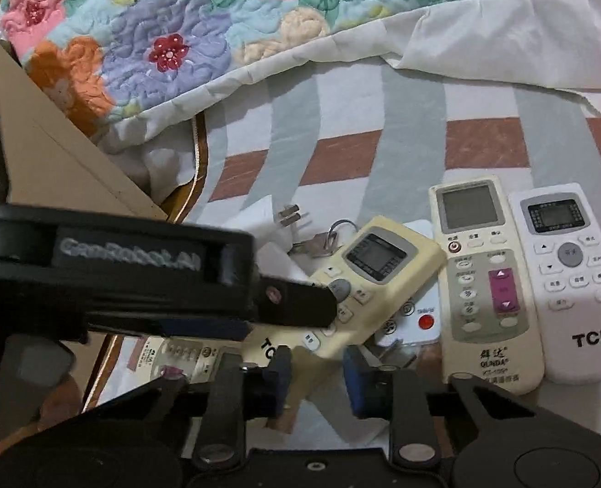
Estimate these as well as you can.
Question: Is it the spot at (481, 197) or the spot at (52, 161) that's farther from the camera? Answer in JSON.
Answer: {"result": "spot at (52, 161)"}

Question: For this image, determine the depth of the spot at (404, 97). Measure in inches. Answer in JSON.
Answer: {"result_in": 12.2}

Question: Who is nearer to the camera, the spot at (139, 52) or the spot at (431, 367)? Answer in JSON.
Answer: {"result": "spot at (431, 367)"}

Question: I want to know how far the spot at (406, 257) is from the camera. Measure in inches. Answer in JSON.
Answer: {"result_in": 6.9}

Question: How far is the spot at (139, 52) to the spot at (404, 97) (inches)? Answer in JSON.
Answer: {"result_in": 11.8}

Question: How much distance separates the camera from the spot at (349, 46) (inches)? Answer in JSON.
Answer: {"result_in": 11.9}

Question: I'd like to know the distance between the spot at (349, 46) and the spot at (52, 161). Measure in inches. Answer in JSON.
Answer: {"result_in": 13.3}

